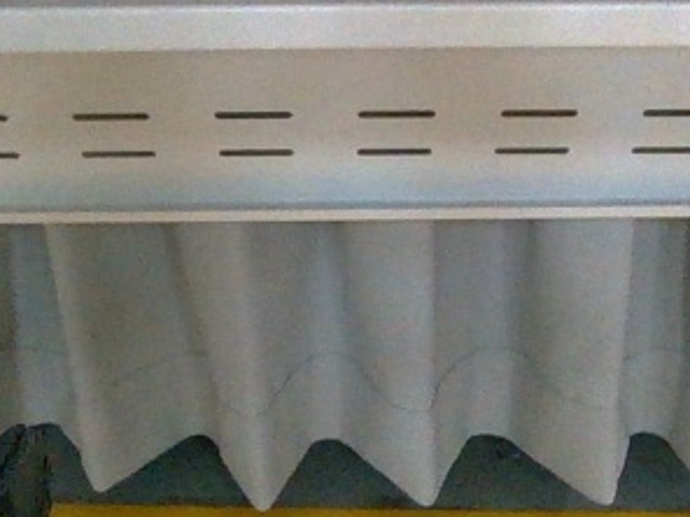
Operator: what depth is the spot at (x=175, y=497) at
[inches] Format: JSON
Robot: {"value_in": 33}
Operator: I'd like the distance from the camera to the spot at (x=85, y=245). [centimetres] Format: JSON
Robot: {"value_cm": 69}
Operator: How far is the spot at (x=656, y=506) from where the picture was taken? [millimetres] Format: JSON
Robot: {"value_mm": 834}
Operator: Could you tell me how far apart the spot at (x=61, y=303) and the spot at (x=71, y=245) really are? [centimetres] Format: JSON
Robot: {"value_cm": 5}
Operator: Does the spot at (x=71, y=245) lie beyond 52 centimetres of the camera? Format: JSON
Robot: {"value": true}
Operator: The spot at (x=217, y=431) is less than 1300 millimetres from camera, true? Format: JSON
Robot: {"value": true}
